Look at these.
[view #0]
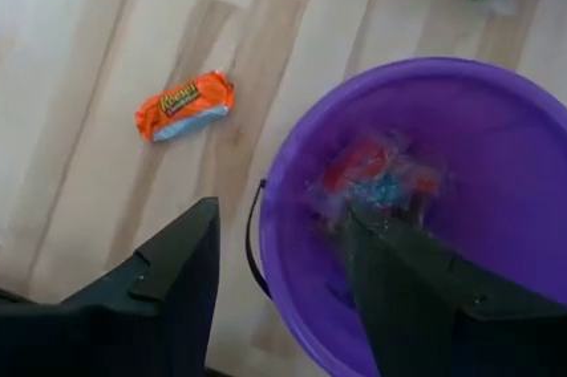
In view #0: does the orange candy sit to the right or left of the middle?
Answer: Left.
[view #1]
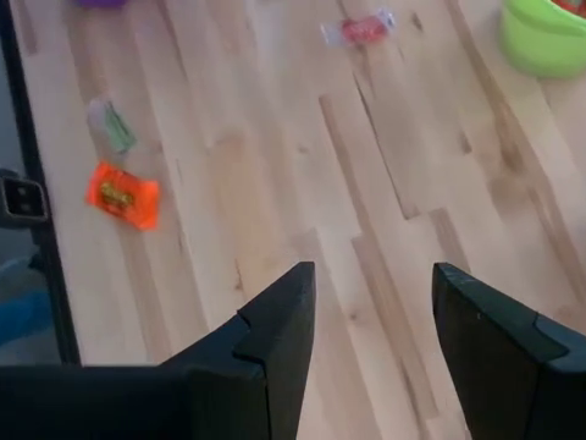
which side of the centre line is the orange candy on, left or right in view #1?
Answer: Left.
